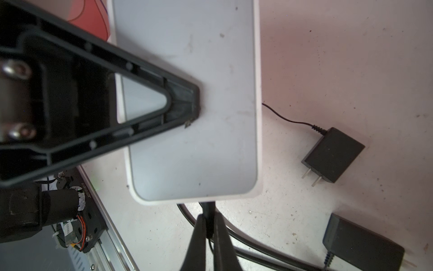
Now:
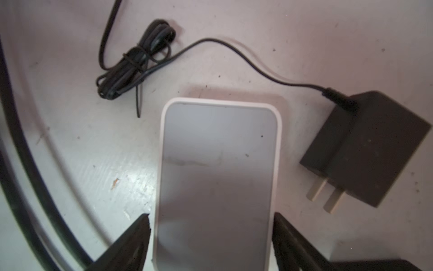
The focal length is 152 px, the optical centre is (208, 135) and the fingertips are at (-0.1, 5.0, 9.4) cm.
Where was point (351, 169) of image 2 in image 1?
[319, 162]
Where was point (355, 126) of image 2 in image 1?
[322, 142]
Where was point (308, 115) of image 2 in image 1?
[308, 138]
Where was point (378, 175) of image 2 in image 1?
[334, 166]
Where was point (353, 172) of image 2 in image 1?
[320, 163]
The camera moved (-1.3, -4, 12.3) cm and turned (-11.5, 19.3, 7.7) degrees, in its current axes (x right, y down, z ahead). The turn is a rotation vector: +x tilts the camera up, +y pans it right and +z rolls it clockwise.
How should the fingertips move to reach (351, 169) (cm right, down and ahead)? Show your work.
Same point in image 1: (319, 162)
Lens distortion: small
Corrected for the turn = (319, 162) rotated by (11.5, -19.3, -7.7) degrees = (254, 120)
Disparity in x = 254 - 351 = -97 px
Pixels from centre = 254 - 208 = 46 px
Depth = (focal length * move right - pixels from centre * move ahead) / disparity = (152 * (-1.3) - 46 * 12.3) / (-97) = (-197.6 - 565.8) / (-97) = -763.4 / (-97) = 7.9 cm
Right of the camera = (x - centre x) * depth / focal length = (351 - 208) * 7.9 / 152 = 7.4 cm
Down from the camera = (y - centre y) * depth / focal length = (169 - 135) * 7.9 / 152 = 1.8 cm
From the fingertips = (right, down, depth) - fingertips = (7.4, 1.8, 7.9) - (-0.1, 5.0, 9.4) = (7.5, -3.2, -1.5) cm
Would the fingertips close on that exact spot? no
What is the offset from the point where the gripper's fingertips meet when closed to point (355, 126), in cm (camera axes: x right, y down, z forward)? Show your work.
Same point in image 1: (322, 142)
Lens distortion: small
Corrected for the turn = (322, 142) rotated by (11.5, -19.3, -7.7) degrees = (255, 102)
Disparity in x = 255 - 355 = -100 px
Pixels from centre = 255 - 208 = 47 px
Depth = (focal length * move right - pixels from centre * move ahead) / disparity = (152 * (-1.3) - 47 * 12.3) / (-100) = (-197.6 - 578.1) / (-100) = -775.7 / (-100) = 7.8 cm
Right of the camera = (x - centre x) * depth / focal length = (355 - 208) * 7.8 / 152 = 7.5 cm
Down from the camera = (y - centre y) * depth / focal length = (126 - 135) * 7.8 / 152 = -0.5 cm
From the fingertips = (right, down, depth) - fingertips = (7.5, -0.5, 7.8) - (-0.1, 5.0, 9.4) = (7.6, -5.5, -1.6) cm
Would the fingertips close on that exact spot? no
